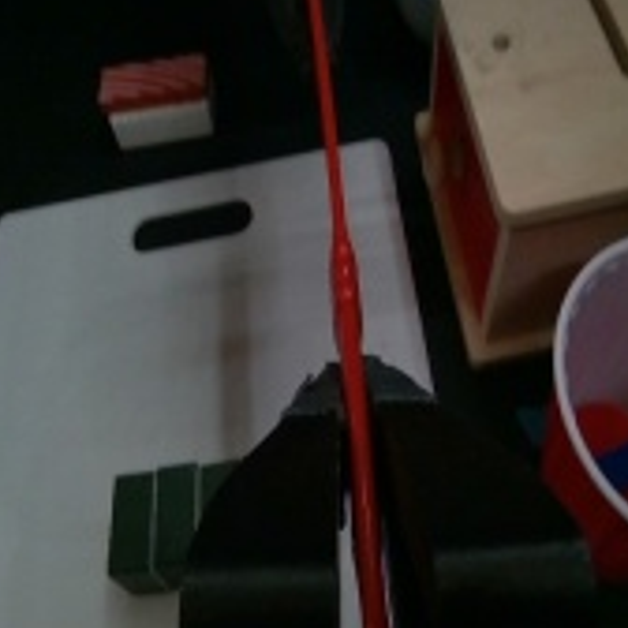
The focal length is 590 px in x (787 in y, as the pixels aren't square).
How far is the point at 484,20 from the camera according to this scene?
0.937 feet

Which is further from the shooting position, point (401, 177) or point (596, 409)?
point (401, 177)

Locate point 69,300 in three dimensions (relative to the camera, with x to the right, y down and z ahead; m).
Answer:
(-0.159, -0.006, 0.382)

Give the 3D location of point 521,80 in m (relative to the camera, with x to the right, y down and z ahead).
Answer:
(0.095, -0.080, 0.267)

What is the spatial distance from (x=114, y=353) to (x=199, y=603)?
12.22 inches

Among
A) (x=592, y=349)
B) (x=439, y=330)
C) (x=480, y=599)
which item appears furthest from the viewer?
(x=439, y=330)

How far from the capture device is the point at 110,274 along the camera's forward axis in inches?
15.25

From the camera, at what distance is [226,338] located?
0.359 metres

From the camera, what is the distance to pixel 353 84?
44.0cm

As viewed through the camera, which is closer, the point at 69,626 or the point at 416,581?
the point at 416,581

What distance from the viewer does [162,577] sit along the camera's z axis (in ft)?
0.923

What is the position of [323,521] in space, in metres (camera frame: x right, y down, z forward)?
(0.001, 0.021, 0.080)

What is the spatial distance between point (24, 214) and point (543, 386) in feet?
1.166

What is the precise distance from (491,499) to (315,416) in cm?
3.8

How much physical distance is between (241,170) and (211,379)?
0.411 feet

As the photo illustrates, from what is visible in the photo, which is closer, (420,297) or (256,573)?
(256,573)

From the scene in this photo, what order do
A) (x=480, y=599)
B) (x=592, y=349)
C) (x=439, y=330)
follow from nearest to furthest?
(x=480, y=599), (x=592, y=349), (x=439, y=330)

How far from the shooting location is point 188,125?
1.398 ft

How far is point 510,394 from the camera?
1.073 feet

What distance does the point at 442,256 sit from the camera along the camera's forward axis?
0.369 m

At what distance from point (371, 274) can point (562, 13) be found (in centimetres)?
15.1

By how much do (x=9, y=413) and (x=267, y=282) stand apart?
6.51 inches

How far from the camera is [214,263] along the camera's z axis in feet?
1.259
